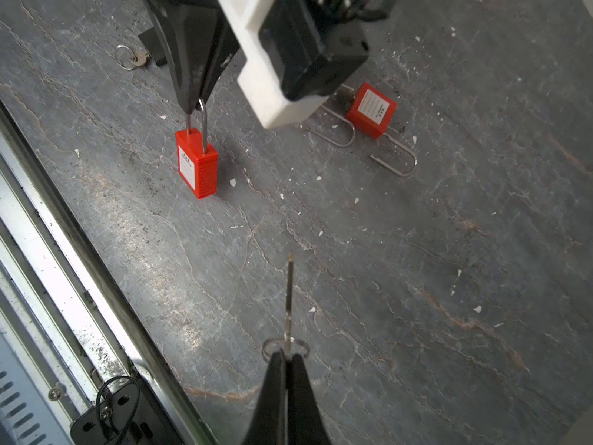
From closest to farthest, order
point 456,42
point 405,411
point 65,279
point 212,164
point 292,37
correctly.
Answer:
point 292,37 < point 212,164 < point 65,279 < point 405,411 < point 456,42

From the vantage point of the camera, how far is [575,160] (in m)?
0.358

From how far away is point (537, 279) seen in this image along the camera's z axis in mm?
336

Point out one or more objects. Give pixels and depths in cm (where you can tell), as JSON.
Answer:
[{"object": "key", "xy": [289, 297]}, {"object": "slate floor", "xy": [407, 270], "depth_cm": 30.3}]

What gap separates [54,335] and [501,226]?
0.514m

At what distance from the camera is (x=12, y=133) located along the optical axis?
0.782 feet

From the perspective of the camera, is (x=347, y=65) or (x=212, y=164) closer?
(x=347, y=65)

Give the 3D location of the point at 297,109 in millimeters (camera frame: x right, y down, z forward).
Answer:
(0, -47, 111)

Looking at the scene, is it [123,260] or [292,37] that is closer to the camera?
[292,37]

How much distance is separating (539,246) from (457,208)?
0.126m

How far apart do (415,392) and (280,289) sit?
19.4cm

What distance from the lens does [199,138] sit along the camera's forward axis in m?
0.209

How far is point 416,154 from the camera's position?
31.6 centimetres

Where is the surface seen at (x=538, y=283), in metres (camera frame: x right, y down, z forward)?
(0.310, 0.074, 0.336)

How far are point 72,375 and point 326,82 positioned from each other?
325 millimetres

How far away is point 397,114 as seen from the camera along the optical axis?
1.031 feet

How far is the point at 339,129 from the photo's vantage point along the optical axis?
29.9 cm

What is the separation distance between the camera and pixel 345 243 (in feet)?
0.955
